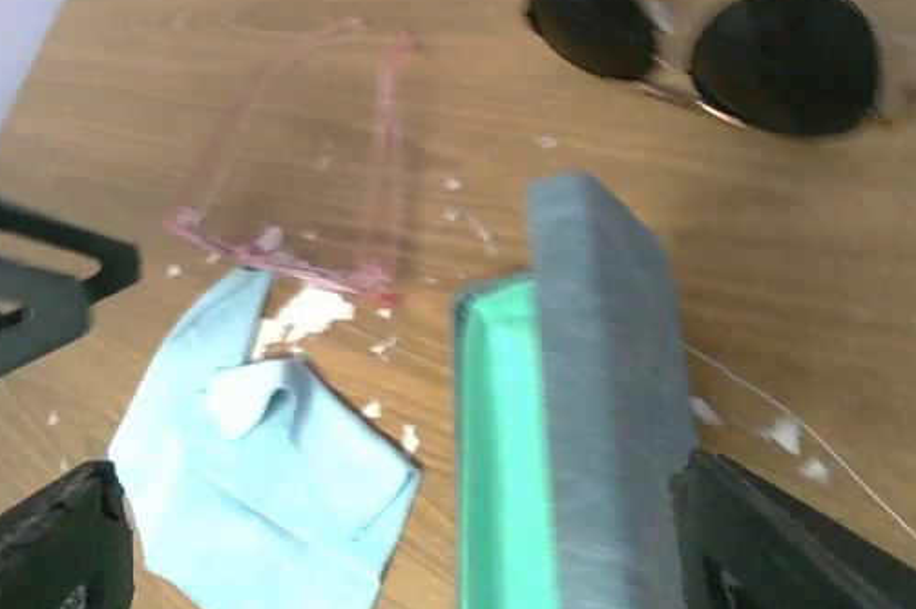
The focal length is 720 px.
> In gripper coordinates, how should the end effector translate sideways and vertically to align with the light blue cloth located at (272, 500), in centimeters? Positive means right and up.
-5.5, -16.1
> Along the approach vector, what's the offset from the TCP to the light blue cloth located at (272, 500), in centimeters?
15.8
